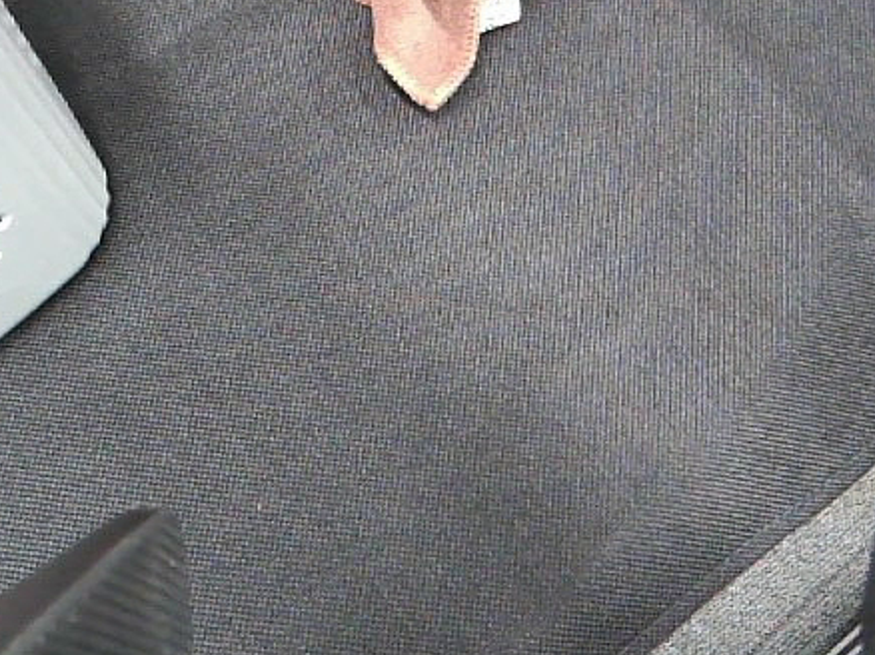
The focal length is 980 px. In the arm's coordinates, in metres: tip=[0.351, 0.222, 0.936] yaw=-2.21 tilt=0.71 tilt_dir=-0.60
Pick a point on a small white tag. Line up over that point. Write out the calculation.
Small white tag: pixel (500, 10)
Spot straight below the gripper: (533, 637)
Error right in the picture ≈ -0.014 m
Error up in the picture ≈ 0.235 m
Picture right, in the arm's axes = (cos(yaw), sin(yaw)) = (cos(-2.21), sin(-2.21)) = (-0.597, -0.803)
Picture up, in the arm's axes = (-sin(yaw), cos(yaw)) = (0.803, -0.597)
Move = error right × picture right + error up × picture up = -0.014 × (-0.597, -0.803) + 0.235 × (0.803, -0.597) = (0.197, -0.129) m
New position = tip + move = (0.351, 0.222) + (0.197, -0.129) = (0.548, 0.093) m
Distance to move = √(0.197² + (-0.129)²) = 0.235 m
Lined up before the move (within 0.02 m)? 0.235 ≥ 0.02, so no
